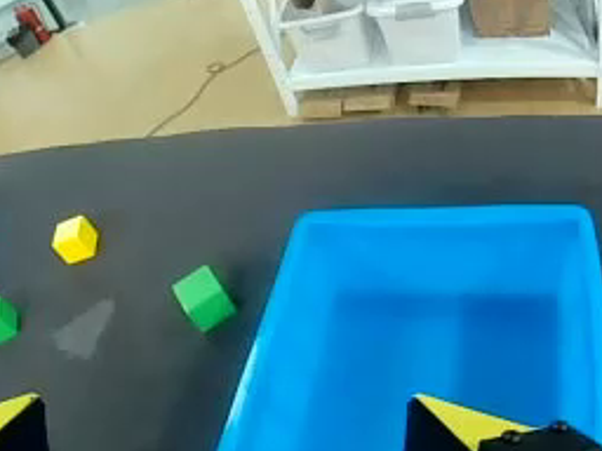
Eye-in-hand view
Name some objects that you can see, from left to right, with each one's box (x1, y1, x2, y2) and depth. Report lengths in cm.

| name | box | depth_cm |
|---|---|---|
| yellow cube | [52, 216, 99, 265] | 45.2 |
| green cube | [174, 265, 238, 334] | 34.2 |

